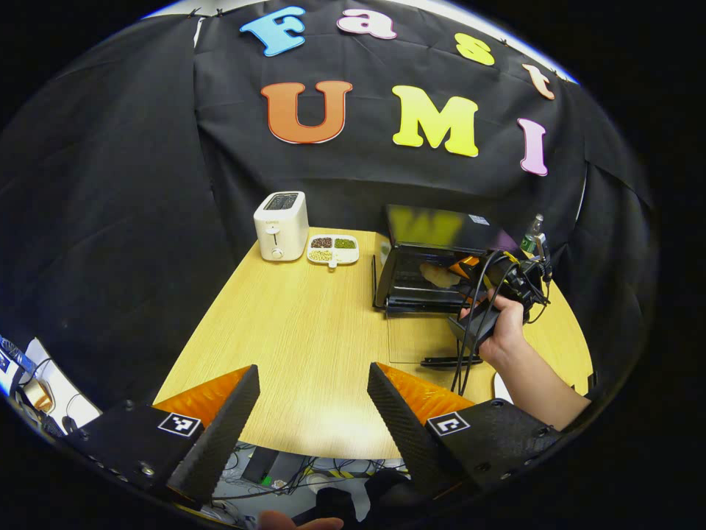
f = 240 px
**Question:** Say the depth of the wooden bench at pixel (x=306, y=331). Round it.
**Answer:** Close to 44 cm.

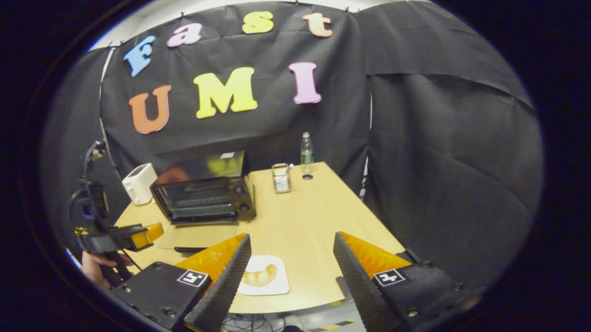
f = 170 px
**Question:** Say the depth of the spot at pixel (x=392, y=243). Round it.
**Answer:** Close to 39 cm.

